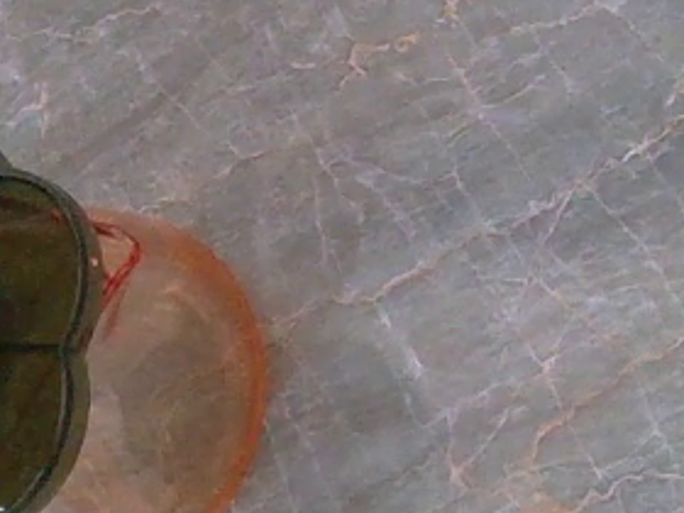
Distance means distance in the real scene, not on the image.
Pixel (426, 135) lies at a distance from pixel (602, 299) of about 7 centimeters.
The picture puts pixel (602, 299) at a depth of 24 centimeters.
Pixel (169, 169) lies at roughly 29 centimeters from the camera.
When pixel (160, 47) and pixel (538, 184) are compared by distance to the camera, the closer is pixel (538, 184).
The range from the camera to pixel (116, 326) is 28 centimeters.
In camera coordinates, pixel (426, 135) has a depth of 27 centimeters.
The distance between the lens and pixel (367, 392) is 25 centimeters.
